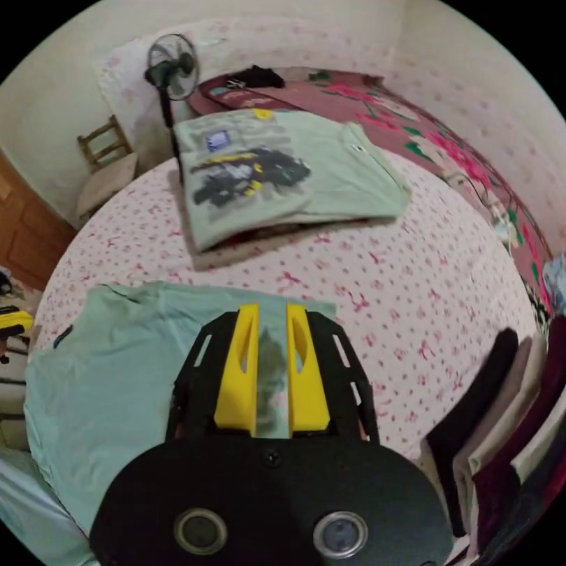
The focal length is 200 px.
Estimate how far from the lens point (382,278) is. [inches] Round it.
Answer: 12 in
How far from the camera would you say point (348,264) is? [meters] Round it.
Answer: 0.31 m
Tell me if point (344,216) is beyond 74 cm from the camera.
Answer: no
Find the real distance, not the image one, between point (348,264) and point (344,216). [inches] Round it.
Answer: 3 in
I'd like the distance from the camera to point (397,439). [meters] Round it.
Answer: 0.20 m
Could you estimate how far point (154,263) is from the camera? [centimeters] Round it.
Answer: 30 cm
